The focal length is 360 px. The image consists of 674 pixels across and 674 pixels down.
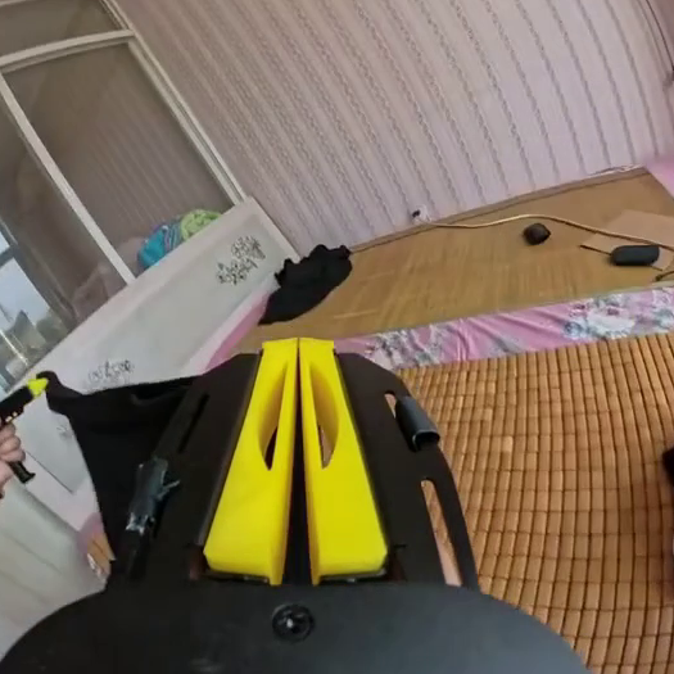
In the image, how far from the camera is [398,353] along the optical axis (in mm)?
1104

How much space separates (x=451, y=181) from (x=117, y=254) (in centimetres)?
169.3

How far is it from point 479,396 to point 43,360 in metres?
1.541

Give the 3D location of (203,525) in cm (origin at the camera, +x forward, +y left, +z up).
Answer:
(5.9, 2.5, -3.6)

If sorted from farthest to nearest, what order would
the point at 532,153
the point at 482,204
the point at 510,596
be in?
1. the point at 482,204
2. the point at 532,153
3. the point at 510,596

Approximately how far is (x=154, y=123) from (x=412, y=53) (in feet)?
5.057

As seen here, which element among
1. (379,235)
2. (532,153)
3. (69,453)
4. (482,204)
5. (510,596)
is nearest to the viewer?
(510,596)

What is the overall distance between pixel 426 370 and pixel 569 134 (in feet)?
4.365

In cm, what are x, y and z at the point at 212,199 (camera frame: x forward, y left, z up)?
(210.6, 78.2, 88.6)

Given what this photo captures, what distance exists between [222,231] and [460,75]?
148.4 cm

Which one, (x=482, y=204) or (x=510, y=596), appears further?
(x=482, y=204)

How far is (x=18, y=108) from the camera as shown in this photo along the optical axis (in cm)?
104.1

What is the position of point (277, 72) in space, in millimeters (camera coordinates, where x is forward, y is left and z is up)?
(1588, 278, 1402)

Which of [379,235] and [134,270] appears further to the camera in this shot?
[379,235]

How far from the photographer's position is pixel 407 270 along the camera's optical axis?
5.048 ft

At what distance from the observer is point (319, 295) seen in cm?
175.5

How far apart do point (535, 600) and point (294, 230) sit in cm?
220.6

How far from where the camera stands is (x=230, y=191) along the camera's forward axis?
212.4cm

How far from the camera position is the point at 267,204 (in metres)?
2.178

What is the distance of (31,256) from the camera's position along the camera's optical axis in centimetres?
125.3

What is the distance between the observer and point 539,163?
4.761 feet

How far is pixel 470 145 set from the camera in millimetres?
1541

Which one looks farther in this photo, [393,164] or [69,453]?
[393,164]
